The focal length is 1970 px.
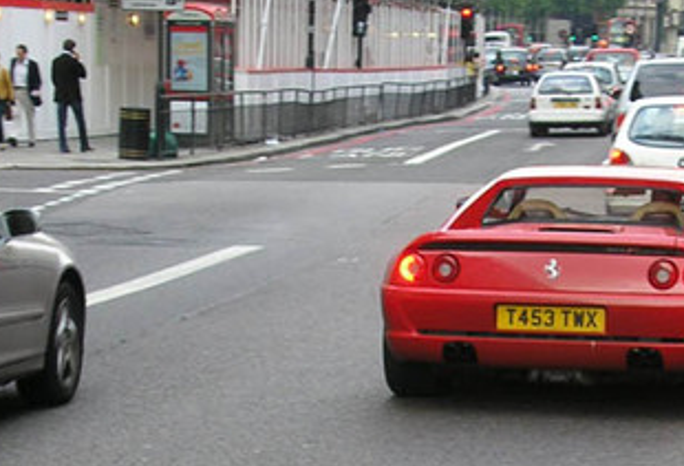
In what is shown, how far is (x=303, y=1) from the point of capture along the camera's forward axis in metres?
54.7

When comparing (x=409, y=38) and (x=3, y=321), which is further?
(x=409, y=38)

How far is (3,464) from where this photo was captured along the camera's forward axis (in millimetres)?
8527

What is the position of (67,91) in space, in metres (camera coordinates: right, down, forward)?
(-4.92, -2.52, 35.64)

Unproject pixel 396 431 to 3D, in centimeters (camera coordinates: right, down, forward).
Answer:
(26, 95, 939)

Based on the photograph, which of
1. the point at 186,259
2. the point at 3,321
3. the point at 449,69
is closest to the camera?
the point at 3,321

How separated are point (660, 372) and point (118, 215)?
14.4 metres

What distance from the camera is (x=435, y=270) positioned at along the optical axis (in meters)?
9.92

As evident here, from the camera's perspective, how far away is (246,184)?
29.0m

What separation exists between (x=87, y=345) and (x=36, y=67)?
2517 centimetres

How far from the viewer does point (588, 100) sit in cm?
4751

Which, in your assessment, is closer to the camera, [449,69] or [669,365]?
[669,365]

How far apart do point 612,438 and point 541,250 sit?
1087mm

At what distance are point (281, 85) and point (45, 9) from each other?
9.28 m

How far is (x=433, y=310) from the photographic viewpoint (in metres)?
9.82

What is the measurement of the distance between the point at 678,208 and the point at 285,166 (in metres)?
24.2

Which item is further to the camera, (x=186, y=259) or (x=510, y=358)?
(x=186, y=259)

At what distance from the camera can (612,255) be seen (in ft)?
31.8

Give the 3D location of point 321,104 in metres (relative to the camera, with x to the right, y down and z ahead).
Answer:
(-0.50, -3.11, 48.05)

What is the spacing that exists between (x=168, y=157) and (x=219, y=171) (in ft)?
7.61

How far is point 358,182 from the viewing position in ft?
96.5

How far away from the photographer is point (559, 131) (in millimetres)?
50972

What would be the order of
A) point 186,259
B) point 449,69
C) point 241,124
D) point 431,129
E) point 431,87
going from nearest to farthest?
point 186,259 → point 241,124 → point 431,129 → point 431,87 → point 449,69
